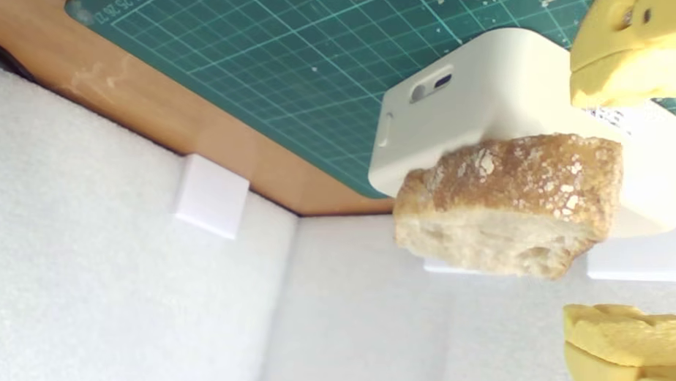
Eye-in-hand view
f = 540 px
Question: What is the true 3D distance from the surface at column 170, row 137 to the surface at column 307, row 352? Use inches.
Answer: 10.3 inches

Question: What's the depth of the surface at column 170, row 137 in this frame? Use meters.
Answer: 0.489 meters

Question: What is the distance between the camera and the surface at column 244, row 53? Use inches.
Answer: 13.1 inches

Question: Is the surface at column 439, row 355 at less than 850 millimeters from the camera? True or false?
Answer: true

